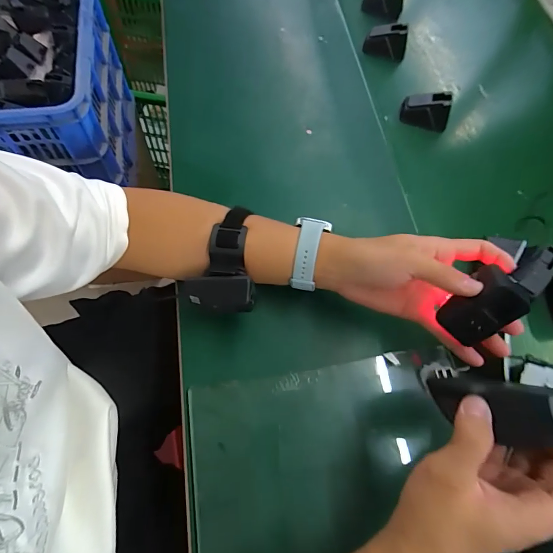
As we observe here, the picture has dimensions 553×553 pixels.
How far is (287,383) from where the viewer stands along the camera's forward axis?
0.368 meters

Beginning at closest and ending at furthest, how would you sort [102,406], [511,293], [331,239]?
[511,293]
[331,239]
[102,406]

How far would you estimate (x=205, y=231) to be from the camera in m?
0.363

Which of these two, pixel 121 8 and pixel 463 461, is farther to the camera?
pixel 121 8

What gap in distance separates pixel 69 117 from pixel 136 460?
20.01 inches

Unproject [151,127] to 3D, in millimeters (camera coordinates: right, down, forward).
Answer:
(-384, -458, 1106)

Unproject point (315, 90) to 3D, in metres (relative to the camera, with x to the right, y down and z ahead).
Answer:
(0.060, -0.286, 0.553)

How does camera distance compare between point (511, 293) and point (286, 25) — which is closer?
point (511, 293)

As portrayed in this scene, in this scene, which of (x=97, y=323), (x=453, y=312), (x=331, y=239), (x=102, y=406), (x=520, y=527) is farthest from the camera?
(x=97, y=323)

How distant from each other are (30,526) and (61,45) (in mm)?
772

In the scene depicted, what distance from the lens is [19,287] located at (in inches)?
11.08

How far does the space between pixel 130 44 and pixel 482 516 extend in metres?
1.649

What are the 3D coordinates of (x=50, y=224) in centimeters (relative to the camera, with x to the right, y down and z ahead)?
(-17.4, -4.0, 27.8)

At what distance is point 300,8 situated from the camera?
0.600 metres

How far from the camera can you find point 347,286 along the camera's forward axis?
13.71 inches

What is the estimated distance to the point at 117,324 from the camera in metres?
0.505

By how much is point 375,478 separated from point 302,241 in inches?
10.95

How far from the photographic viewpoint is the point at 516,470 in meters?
0.270

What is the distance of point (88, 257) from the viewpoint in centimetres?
33.2

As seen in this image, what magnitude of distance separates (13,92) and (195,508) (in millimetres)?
685

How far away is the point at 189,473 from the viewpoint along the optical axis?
341 mm

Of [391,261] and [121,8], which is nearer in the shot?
[391,261]

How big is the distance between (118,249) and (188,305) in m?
0.092
